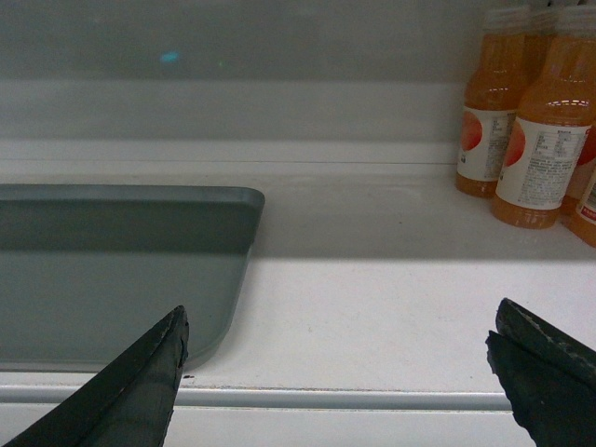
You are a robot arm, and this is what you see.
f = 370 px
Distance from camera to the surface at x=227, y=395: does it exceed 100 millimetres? Yes
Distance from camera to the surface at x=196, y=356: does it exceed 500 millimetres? No
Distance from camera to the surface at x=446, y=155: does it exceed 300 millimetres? Yes
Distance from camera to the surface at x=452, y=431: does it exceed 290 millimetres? No
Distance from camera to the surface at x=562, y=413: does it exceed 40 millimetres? Yes
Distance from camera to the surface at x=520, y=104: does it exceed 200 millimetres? Yes
